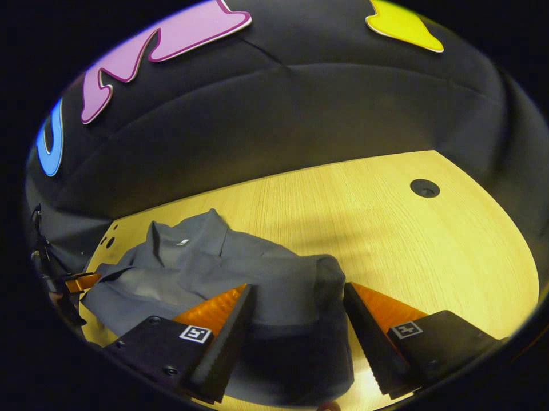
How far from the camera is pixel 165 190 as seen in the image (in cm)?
38.7

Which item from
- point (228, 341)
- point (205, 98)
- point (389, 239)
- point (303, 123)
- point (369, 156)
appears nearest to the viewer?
point (228, 341)

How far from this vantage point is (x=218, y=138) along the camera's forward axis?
0.28m

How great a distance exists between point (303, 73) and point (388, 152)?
0.25 m

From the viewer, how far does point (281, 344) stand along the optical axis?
0.11 meters

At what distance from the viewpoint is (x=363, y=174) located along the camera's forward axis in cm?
29.2

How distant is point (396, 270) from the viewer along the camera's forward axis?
0.492ft

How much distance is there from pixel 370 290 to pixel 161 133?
1.228ft

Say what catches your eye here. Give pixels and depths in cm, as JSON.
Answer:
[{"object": "bare table", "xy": [439, 246], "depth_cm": 14.5}, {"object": "garment", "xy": [222, 269], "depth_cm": 20.5}]

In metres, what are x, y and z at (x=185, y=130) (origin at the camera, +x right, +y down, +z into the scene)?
(-0.152, -0.142, 0.258)

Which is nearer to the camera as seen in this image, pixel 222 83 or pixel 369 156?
pixel 222 83

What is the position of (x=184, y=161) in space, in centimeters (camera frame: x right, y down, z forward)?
(-17.6, -9.7, 31.6)

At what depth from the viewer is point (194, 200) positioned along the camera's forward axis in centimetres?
39.9

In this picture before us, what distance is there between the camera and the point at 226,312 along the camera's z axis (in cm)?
9.8

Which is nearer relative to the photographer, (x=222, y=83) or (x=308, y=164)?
(x=222, y=83)

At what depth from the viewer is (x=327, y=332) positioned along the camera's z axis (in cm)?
11.4

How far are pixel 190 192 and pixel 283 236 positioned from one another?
0.28 metres

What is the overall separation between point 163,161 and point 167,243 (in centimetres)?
17.9
